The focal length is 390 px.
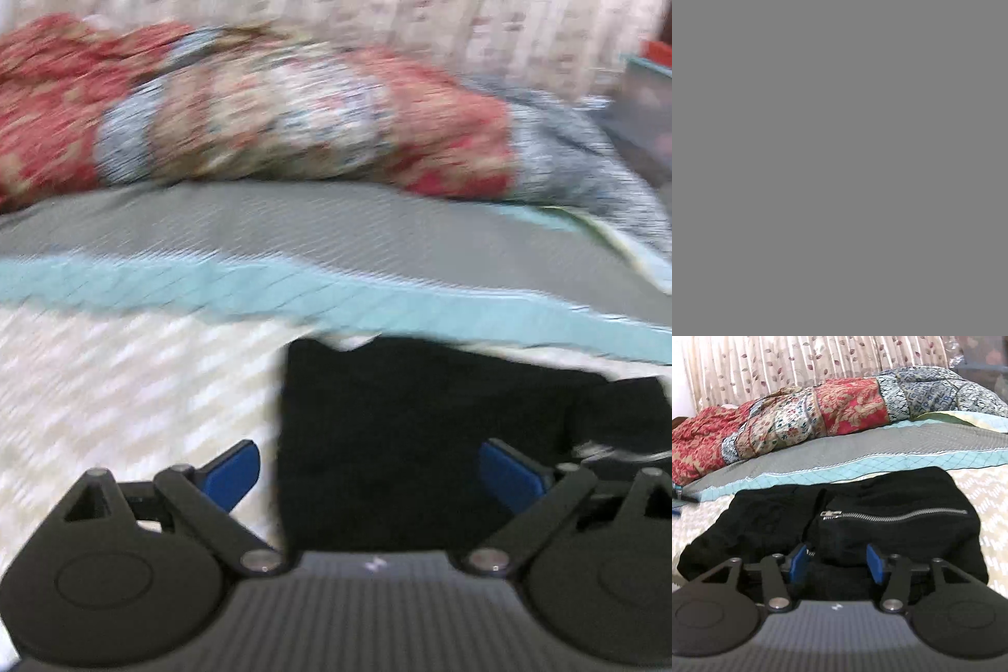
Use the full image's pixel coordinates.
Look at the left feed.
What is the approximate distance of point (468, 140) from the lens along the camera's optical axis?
51.0 centimetres

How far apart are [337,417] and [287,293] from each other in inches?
5.64

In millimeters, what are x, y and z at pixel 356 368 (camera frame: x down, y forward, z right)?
(25, 298, 16)

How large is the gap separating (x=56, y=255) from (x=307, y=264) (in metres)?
0.30

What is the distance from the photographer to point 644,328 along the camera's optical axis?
0.43 metres

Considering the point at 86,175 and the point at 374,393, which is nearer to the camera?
the point at 374,393

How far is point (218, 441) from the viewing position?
0.796 feet

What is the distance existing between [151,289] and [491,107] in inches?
22.67

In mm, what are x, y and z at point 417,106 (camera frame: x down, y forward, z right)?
(-337, 479, 111)

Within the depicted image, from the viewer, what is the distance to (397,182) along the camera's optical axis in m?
0.54

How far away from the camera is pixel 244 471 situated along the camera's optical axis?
121mm

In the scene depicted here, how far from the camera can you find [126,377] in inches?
10.36

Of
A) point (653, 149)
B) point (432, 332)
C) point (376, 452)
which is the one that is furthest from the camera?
point (653, 149)

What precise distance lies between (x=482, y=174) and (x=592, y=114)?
0.96m

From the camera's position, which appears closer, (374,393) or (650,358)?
(374,393)

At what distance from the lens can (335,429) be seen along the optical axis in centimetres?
25.8

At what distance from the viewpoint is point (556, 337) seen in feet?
1.21

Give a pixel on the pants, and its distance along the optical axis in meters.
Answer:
(417, 439), 0.257 meters
